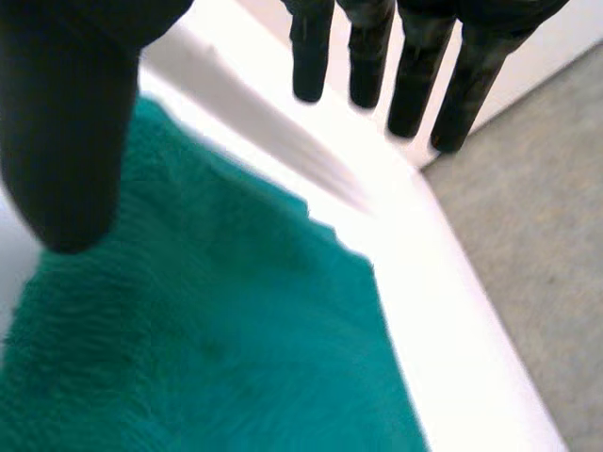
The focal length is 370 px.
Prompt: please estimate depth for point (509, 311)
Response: 604 mm

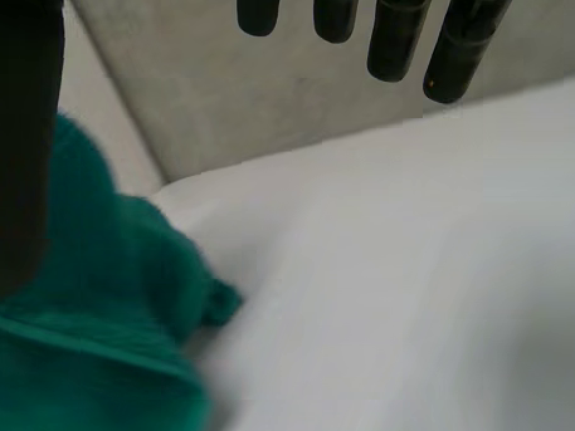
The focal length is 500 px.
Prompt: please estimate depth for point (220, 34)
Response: 733 mm

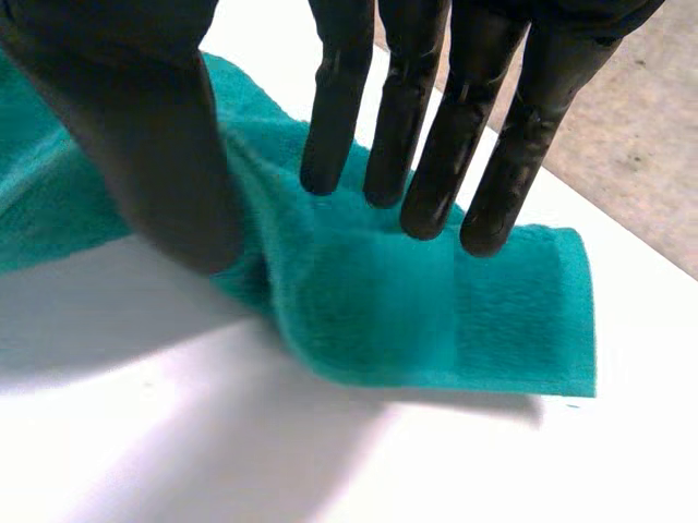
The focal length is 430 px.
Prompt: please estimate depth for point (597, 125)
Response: 575 mm

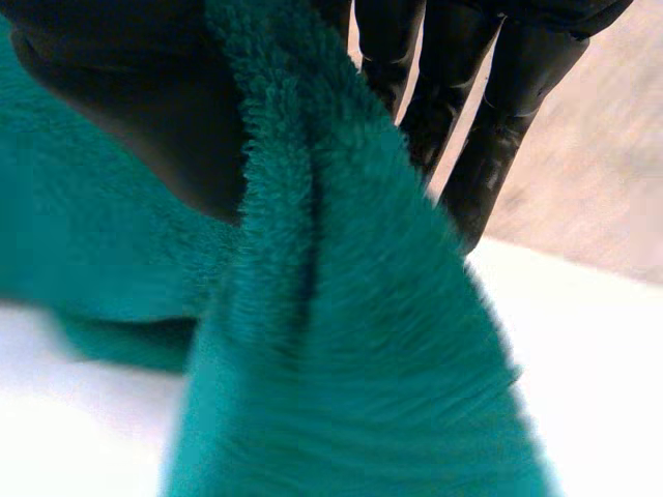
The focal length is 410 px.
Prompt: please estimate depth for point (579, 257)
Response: 583 mm

